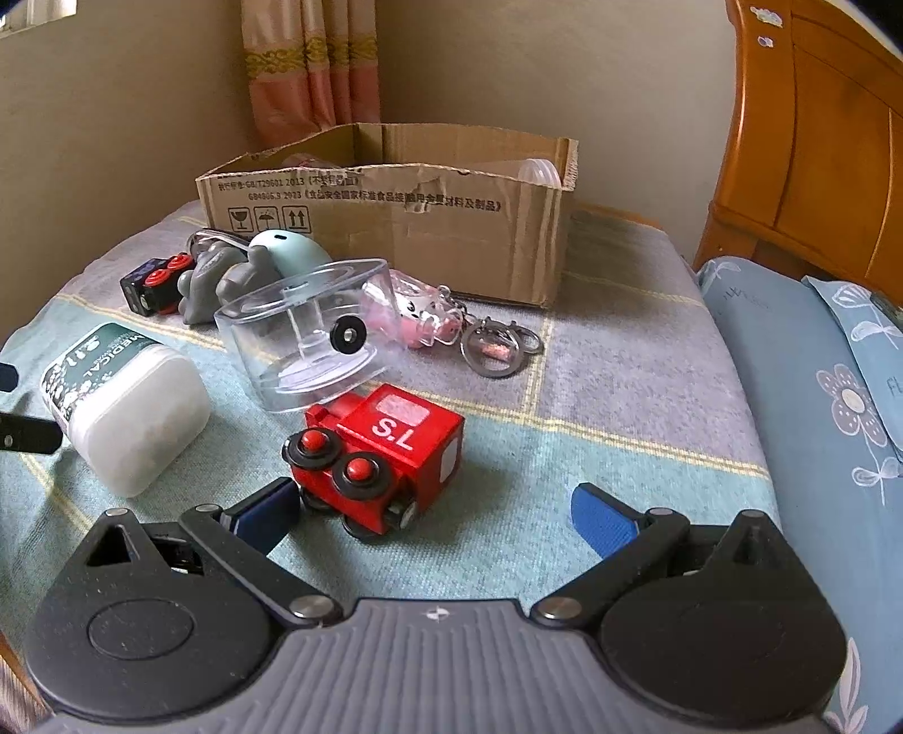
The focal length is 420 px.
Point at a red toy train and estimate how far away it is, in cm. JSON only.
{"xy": [374, 459], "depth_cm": 12.6}
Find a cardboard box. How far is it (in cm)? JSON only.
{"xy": [406, 200], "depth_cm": 21.2}
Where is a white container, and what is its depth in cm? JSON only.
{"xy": [130, 401], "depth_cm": 12.9}
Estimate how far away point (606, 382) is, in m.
0.200
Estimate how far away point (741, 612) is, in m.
0.045
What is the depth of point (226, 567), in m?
0.064
